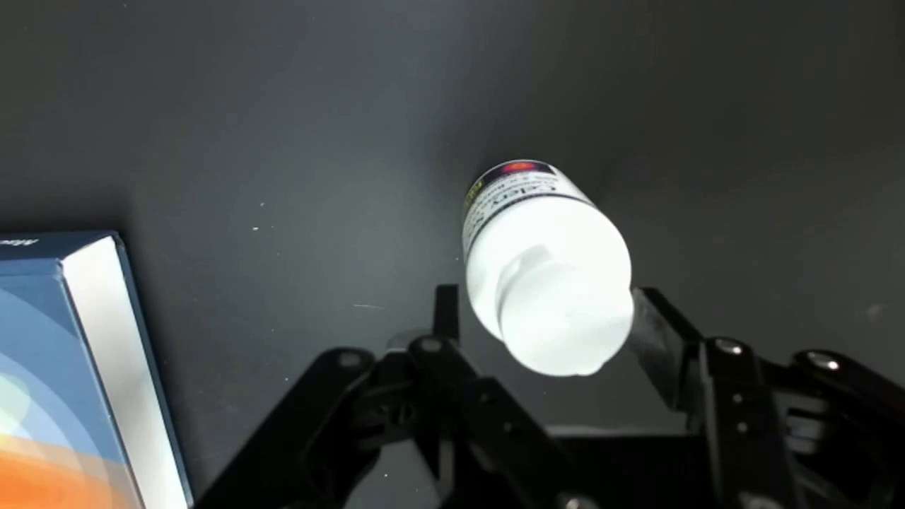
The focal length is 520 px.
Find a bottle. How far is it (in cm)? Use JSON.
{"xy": [548, 264], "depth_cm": 15.4}
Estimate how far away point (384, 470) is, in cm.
29.9
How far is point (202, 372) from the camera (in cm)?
27.9
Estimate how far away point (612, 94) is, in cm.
22.6
